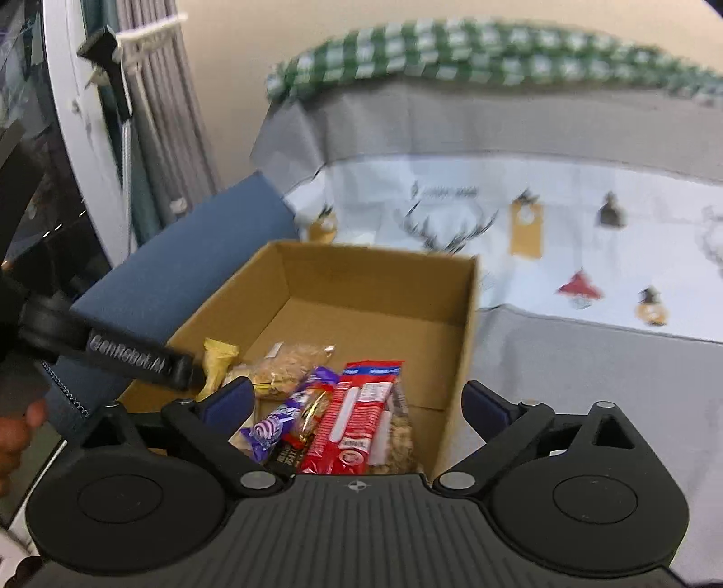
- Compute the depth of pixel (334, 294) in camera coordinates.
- Around 46.1 centimetres.
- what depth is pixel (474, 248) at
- I'd say 56.4 centimetres.
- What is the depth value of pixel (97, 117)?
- I'd estimate 67.0 centimetres.
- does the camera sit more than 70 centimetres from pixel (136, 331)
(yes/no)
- no
